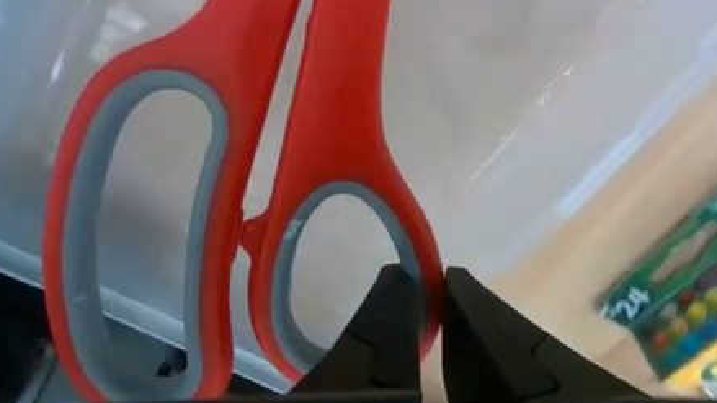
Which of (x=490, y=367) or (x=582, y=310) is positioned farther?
(x=582, y=310)

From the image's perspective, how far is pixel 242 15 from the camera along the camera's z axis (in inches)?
3.50

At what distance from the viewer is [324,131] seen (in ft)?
0.303

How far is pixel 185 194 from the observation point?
0.175 metres

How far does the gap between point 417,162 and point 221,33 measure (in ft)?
0.295

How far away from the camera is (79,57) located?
153 mm

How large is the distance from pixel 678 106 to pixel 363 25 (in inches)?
4.61

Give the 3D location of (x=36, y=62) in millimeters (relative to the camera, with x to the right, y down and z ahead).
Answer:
(-92, -40, 154)

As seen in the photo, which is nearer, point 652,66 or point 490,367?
point 490,367

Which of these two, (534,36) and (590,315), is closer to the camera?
(534,36)

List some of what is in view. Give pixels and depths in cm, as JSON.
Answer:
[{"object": "red-handled scissors", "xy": [244, 165], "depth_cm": 9.5}]

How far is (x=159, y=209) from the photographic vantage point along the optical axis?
0.582 ft

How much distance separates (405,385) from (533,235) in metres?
0.132

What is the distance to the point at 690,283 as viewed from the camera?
0.180m

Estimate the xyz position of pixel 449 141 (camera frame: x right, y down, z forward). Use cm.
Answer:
(2.9, -1.9, 16.4)

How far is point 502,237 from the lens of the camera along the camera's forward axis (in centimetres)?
18.1

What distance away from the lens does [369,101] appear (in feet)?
0.300

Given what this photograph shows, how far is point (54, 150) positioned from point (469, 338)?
14.8cm
